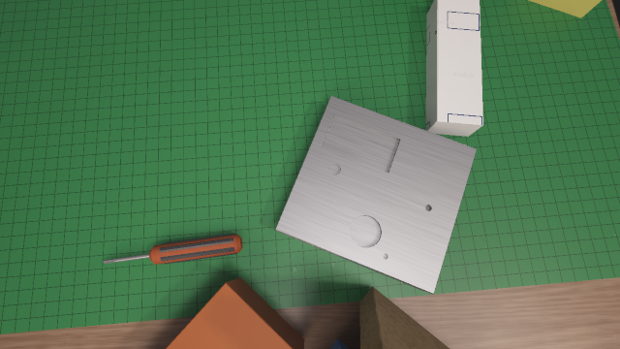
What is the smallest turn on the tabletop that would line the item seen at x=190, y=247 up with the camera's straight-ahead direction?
approx. 81°
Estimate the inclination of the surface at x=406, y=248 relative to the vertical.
approx. 90°
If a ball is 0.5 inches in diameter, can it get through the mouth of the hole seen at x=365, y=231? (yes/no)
yes
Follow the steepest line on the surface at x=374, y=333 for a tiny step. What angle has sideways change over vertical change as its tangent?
approx. 0°
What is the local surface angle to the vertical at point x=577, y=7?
approx. 0°
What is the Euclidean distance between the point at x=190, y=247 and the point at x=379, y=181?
approx. 6.6 inches
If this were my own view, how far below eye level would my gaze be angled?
approx. 77°
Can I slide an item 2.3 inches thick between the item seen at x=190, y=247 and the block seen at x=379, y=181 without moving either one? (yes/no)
no
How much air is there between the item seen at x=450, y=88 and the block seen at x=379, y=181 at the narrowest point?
approx. 0.4 inches
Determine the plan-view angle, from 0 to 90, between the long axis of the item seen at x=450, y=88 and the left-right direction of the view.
approx. 85°
